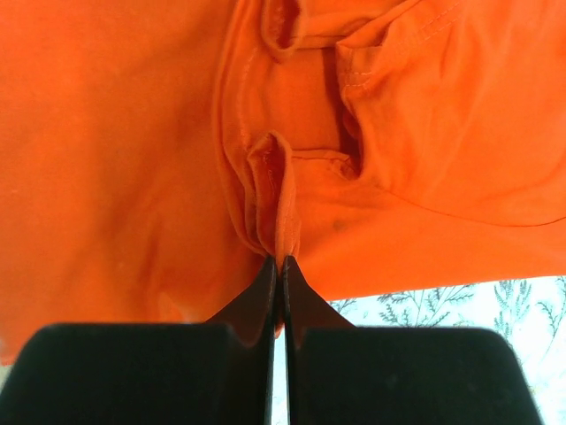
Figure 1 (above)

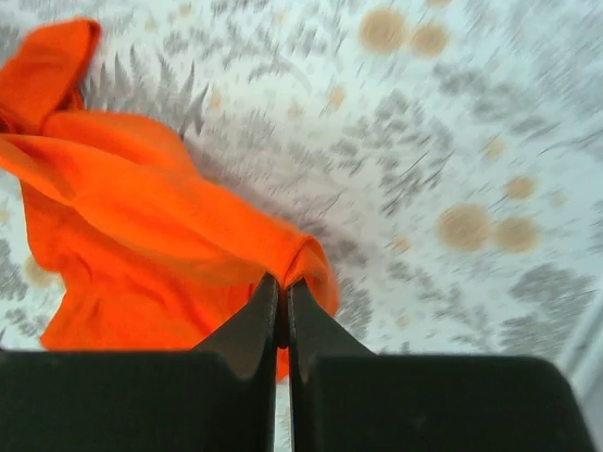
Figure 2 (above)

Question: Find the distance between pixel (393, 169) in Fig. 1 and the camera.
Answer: About 189mm.

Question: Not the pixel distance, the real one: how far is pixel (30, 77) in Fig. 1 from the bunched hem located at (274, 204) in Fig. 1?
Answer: It's about 125mm.

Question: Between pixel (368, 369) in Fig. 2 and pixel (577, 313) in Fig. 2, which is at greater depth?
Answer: Pixel (577, 313) in Fig. 2, I'd say.

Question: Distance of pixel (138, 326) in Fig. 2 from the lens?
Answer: Looks like 361mm.

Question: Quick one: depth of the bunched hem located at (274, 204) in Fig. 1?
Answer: The bunched hem located at (274, 204) in Fig. 1 sits about 154mm away.

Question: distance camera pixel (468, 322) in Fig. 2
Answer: The camera is 363mm from pixel (468, 322) in Fig. 2.

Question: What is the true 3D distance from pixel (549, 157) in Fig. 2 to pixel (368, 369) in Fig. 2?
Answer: Roughly 371mm in a straight line.

